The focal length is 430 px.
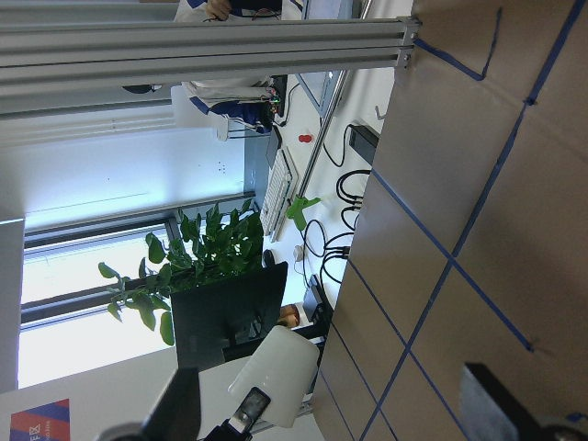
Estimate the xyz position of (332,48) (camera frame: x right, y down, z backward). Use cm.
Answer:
(4.8, -22.7, -56.4)

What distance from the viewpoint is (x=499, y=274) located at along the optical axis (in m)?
0.555

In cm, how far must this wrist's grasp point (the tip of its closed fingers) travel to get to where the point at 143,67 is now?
44.2

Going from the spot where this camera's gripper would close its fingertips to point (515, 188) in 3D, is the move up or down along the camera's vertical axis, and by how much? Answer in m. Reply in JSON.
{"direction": "up", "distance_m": 0.095}

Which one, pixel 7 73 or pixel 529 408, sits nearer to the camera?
pixel 7 73

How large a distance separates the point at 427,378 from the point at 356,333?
0.253 metres

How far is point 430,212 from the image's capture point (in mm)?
660

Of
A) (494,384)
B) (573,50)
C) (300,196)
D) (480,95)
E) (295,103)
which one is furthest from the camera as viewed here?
(295,103)

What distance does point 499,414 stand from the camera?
0.380 ft

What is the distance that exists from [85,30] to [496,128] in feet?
1.564

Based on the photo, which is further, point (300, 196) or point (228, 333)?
point (228, 333)

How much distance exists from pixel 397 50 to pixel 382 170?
0.216 meters

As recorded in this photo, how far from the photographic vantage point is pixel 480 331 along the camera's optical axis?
23.97 inches

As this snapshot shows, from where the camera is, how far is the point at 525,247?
1.671ft

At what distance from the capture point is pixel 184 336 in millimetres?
1176

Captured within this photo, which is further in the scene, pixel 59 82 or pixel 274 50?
pixel 274 50

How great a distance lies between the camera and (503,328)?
1.855 feet

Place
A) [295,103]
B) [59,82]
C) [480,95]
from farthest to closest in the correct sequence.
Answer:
[295,103], [480,95], [59,82]

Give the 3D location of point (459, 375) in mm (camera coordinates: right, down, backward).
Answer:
(257, 243, -670)

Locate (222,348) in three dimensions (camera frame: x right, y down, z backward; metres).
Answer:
(-0.225, 0.393, -1.312)

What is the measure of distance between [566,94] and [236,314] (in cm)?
97.9

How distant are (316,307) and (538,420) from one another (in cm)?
80.7

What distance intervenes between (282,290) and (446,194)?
0.709m

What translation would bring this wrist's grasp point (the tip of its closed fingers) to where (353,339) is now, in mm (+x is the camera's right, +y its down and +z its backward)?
(123, 222, -845)

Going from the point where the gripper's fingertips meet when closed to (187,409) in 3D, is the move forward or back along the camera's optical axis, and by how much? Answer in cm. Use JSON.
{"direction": "back", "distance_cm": 2.9}

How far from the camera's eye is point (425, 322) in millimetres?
725

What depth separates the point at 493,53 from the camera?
49.7 centimetres
